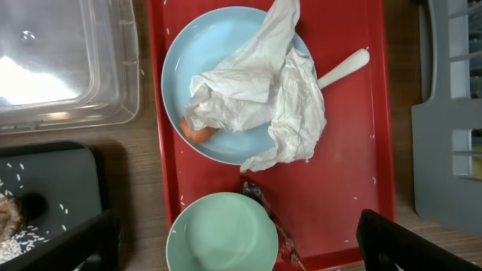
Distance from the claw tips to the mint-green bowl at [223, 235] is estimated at 23 centimeters.
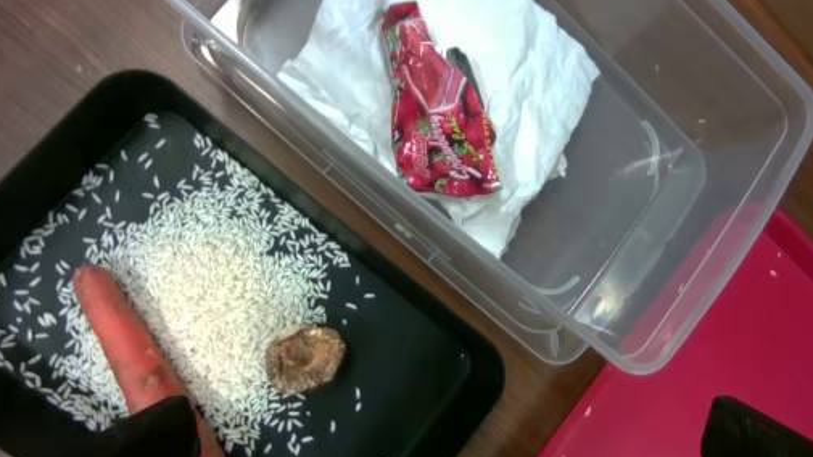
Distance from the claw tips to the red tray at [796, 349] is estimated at 40 centimeters.
